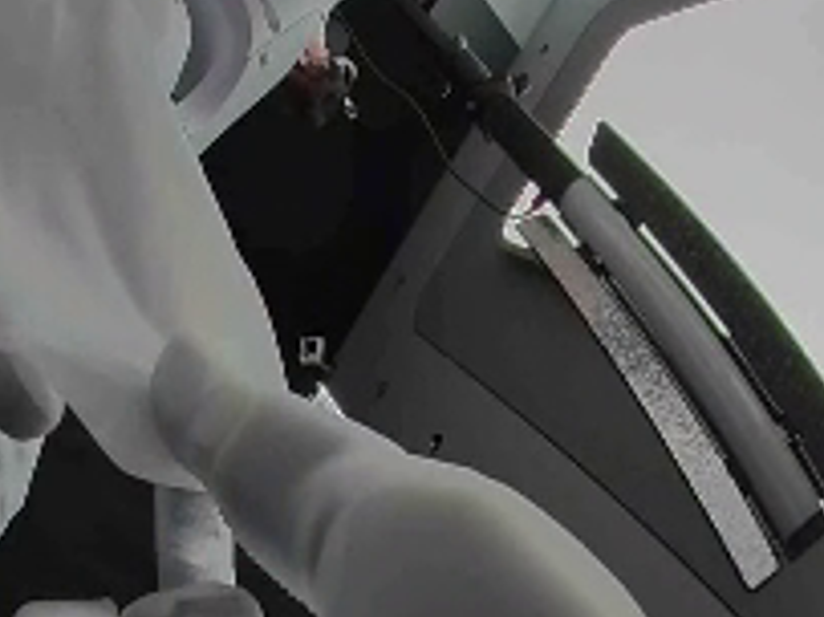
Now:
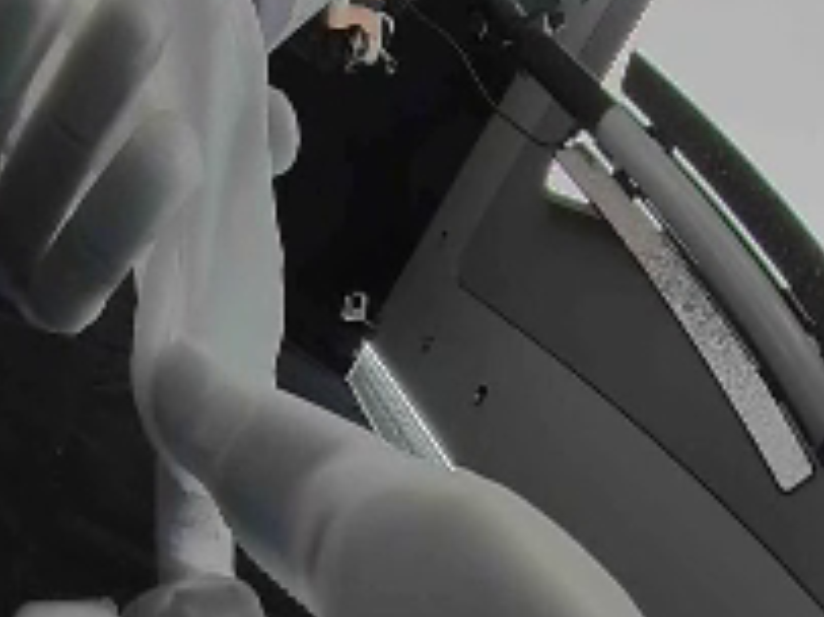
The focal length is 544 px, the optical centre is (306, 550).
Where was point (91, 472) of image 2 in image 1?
[37, 529]
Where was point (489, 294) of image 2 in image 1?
[444, 342]
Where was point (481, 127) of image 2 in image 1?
[434, 182]
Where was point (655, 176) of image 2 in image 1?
[621, 254]
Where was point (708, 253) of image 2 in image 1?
[675, 338]
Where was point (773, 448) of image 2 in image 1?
[738, 542]
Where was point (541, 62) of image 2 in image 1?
[503, 125]
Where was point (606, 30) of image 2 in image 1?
[564, 84]
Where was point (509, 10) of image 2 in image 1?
[473, 71]
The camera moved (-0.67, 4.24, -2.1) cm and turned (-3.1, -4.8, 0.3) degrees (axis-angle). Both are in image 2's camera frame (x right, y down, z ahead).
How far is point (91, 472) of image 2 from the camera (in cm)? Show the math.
Same point in image 1: (37, 529)
Lens distortion: too large to triangulate
Depth: about 106.9 cm
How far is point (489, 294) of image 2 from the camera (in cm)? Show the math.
Same point in image 1: (444, 342)
Lens distortion: too large to triangulate
Depth: about 226.2 cm
